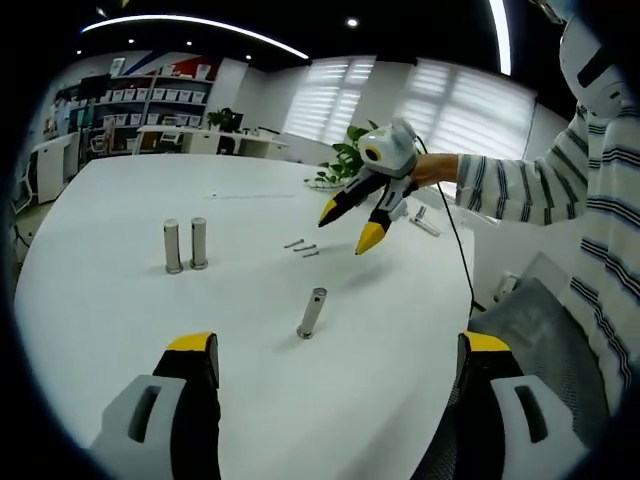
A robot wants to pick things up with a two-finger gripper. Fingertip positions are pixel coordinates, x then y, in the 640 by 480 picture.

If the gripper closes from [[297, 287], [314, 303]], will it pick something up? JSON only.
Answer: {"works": false, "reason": "finger_hits_object"}

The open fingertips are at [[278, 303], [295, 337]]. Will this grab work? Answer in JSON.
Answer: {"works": false, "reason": "misses"}

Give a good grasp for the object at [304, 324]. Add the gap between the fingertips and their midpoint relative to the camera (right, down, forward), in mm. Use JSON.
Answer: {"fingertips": [[295, 306], [329, 320]], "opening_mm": 36, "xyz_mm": [-22, 67, 200]}

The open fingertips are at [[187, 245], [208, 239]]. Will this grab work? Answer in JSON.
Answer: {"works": true}

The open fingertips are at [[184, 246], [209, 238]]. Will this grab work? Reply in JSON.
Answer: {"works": true}

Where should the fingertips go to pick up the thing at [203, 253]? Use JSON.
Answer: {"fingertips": [[186, 244], [208, 240]]}

